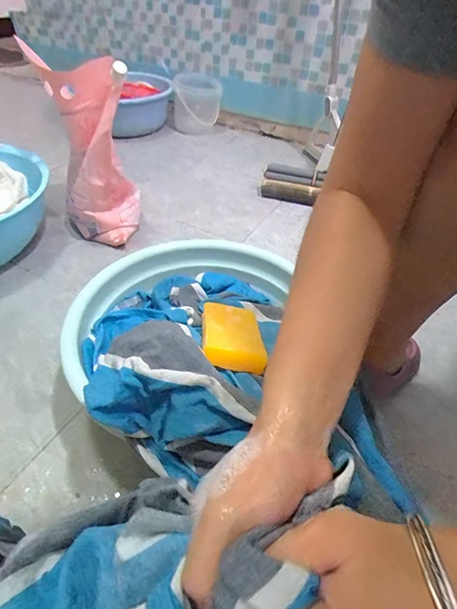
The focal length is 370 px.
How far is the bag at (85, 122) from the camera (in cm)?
72.6
